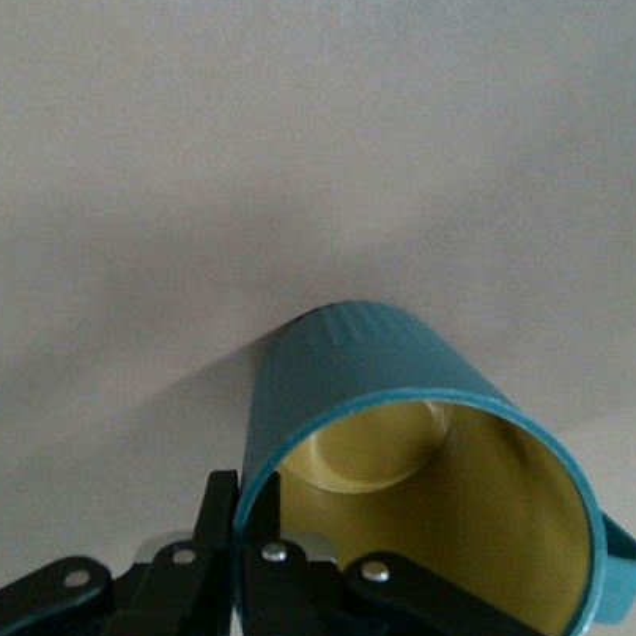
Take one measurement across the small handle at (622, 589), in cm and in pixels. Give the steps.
True span ≈ 2.4 cm
Endpoints: (620, 621), (627, 533)
Span in pixels = √((627 − 620)² + (621 − 533)²) = 88 px
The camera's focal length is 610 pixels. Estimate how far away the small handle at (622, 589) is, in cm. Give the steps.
Depth = focal length × true span / span in pixels = 610 × 2.4 / 88 = 16.6 cm
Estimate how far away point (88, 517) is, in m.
0.231
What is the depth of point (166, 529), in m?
0.235
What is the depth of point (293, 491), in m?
0.214
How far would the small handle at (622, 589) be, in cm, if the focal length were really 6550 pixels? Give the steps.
Depth = focal length × true span / span in pixels = 6550 × 2.4 / 88 = 178.6 cm
